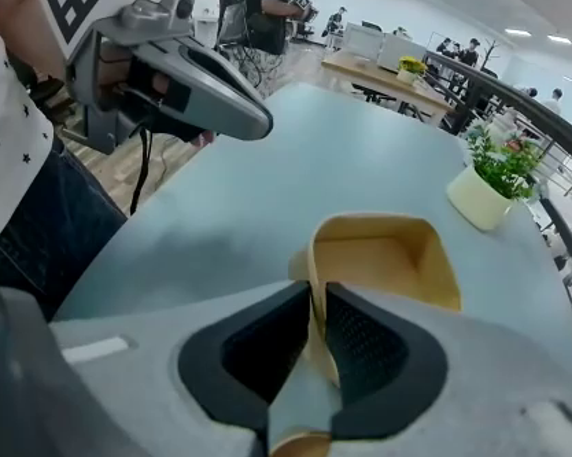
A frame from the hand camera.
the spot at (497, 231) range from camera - 29.5 cm
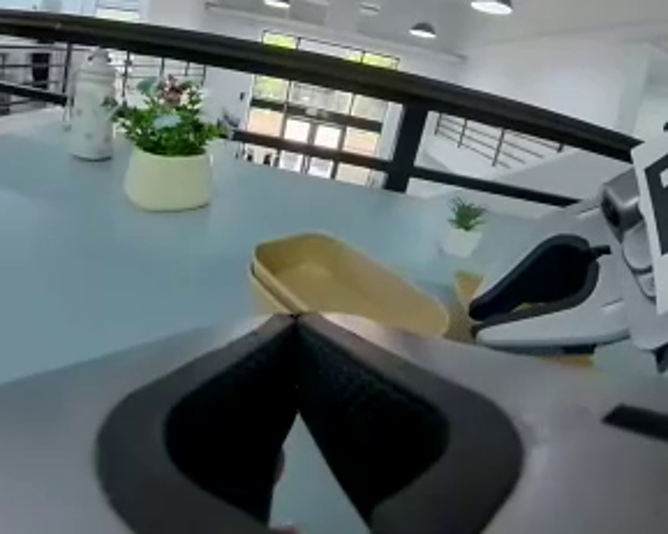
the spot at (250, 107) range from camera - 539.3 cm
